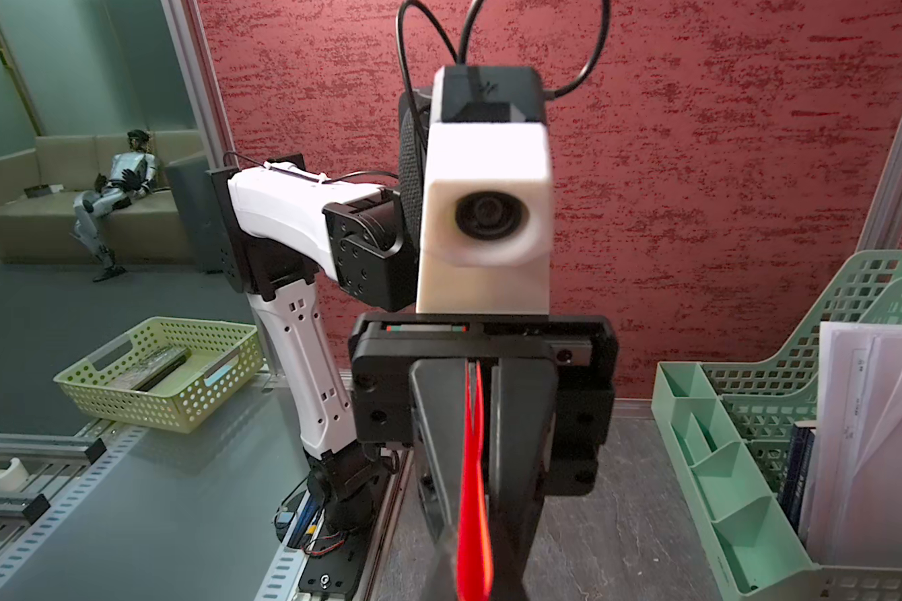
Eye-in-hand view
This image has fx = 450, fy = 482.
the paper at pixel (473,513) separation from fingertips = 0.012 m
